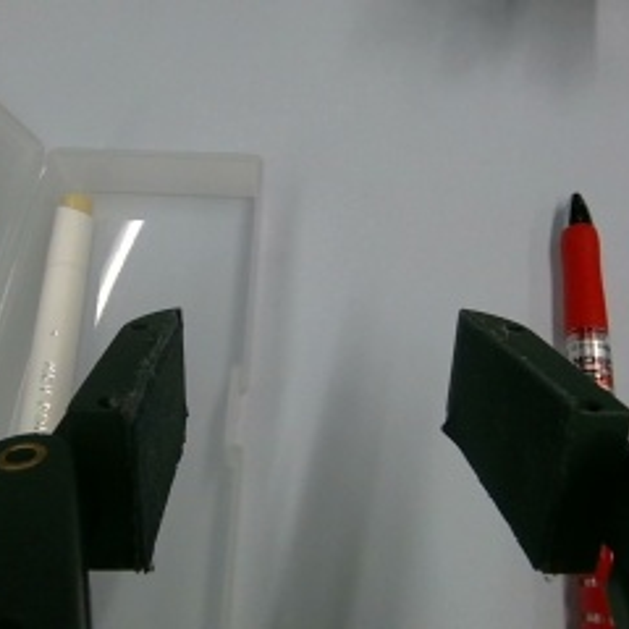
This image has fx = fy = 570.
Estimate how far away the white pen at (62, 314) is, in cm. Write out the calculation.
True size ~ 1.4 cm
Opposite edges: (36, 310), (83, 317)
Size in pixels = sqrt((83 - 36)**2 + (317 - 310)**2) = 48 px
Depth = focal length * true size / size in pixels = 570 * 1.4 / 48 = 16.6 cm
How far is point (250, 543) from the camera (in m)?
0.15
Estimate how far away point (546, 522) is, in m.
0.07
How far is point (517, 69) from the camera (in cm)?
23.0
